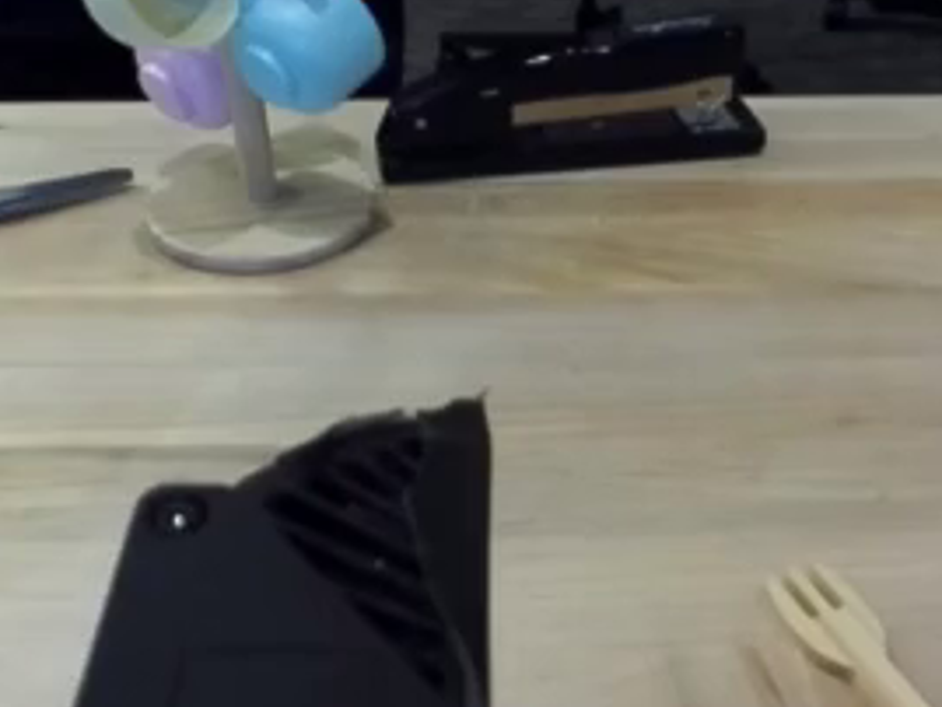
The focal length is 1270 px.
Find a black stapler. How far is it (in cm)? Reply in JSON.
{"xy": [621, 99], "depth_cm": 59.0}
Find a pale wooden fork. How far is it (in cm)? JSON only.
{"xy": [831, 621], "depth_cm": 37.5}
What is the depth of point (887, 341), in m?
0.492
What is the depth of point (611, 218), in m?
0.564
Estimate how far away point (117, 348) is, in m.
0.488
